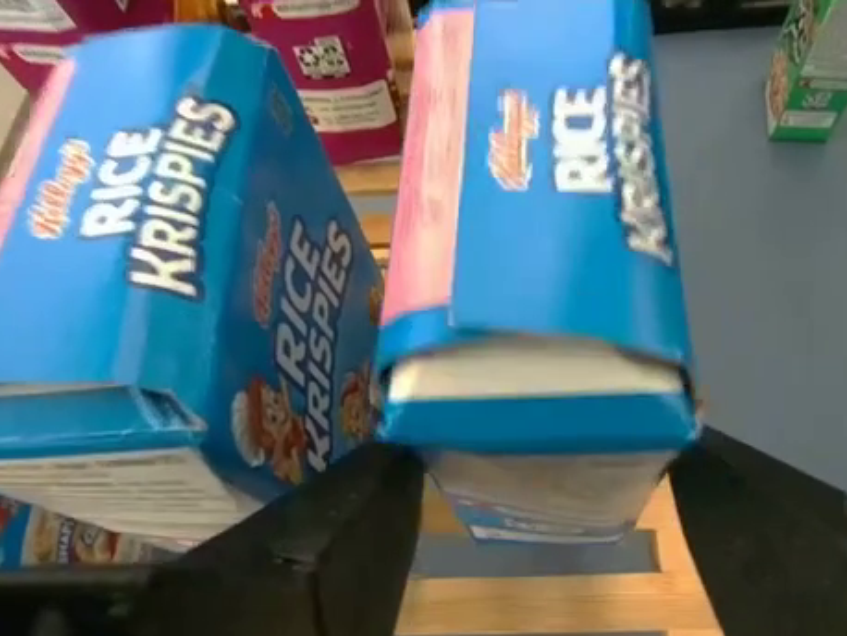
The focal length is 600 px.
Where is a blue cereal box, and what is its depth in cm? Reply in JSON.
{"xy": [137, 387], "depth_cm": 6.7}
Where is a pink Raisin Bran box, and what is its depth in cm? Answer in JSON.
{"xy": [326, 34], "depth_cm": 18.8}
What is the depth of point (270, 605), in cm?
4.9
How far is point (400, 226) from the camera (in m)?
0.078
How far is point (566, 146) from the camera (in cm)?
7.7
